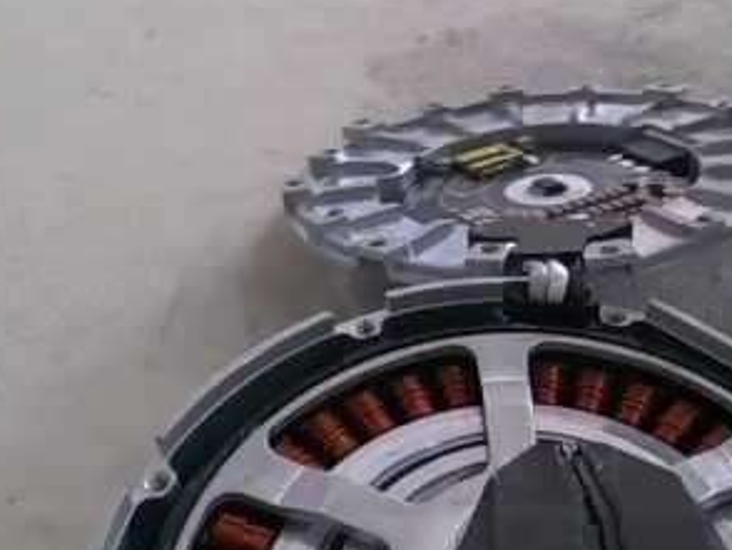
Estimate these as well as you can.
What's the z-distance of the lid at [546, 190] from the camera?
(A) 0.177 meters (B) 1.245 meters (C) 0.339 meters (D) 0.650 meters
(A) 0.177 meters

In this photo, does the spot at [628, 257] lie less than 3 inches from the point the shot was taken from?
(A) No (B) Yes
(A) No

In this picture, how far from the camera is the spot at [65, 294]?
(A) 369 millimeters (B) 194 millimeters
(B) 194 millimeters

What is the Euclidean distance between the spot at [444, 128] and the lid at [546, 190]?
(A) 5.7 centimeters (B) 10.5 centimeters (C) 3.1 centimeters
(C) 3.1 centimeters

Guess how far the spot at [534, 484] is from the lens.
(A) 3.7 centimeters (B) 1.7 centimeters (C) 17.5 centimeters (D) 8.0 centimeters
(D) 8.0 centimeters

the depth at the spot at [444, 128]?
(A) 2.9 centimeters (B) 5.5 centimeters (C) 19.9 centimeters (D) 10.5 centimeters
(C) 19.9 centimeters

